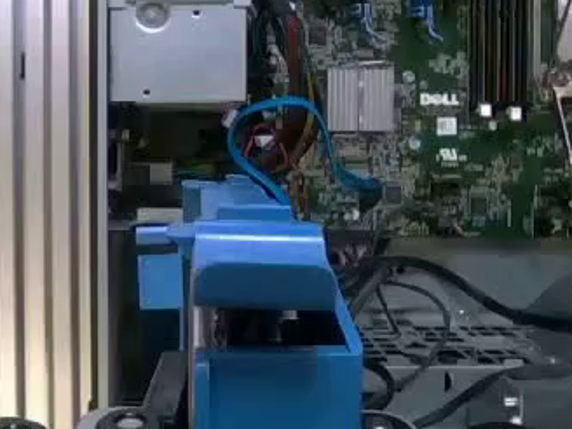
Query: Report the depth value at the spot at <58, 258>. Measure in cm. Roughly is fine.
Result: 47
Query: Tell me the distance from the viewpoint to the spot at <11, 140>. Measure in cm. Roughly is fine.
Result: 45
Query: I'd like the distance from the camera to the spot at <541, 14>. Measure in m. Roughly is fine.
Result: 0.48
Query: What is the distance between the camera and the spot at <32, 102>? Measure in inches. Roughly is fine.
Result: 18
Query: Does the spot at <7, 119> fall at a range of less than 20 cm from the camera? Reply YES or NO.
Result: NO.
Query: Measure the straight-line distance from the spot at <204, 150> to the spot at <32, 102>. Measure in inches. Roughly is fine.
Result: 5
